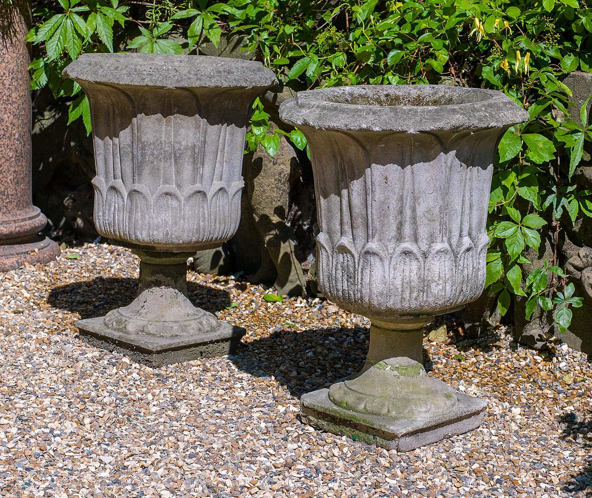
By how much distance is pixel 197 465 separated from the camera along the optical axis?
5741mm

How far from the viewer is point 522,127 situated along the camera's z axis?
7.48m

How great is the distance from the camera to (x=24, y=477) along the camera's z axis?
5.50 meters

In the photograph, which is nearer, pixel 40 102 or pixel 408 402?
pixel 408 402

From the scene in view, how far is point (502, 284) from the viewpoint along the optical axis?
25.6 ft

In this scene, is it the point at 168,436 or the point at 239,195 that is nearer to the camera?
the point at 168,436

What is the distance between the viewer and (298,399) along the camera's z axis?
6920 mm

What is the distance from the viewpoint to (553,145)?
7512mm

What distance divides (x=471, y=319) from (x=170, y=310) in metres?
1.60

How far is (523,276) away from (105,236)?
6.78 feet

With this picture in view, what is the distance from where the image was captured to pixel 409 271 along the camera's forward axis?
19.0 feet

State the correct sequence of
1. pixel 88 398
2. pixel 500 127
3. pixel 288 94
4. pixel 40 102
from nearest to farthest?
pixel 500 127 < pixel 88 398 < pixel 288 94 < pixel 40 102

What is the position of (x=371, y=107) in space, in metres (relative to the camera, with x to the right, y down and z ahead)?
(0.26, -0.48, 5.52)

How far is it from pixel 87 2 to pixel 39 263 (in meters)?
1.85

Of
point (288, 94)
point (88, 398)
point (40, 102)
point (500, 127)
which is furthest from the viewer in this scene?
point (40, 102)

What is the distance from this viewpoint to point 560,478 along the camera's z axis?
5.70 meters

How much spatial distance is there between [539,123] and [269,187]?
8.28 feet

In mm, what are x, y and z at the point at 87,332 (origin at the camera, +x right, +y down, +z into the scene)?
(-1033, 411, 8073)

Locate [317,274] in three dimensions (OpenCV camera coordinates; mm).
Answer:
(84, 101, 6364)

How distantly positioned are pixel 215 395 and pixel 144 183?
3.50 ft

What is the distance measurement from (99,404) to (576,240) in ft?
8.32

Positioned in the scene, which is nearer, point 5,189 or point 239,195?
point 239,195

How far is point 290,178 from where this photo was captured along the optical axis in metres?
9.85
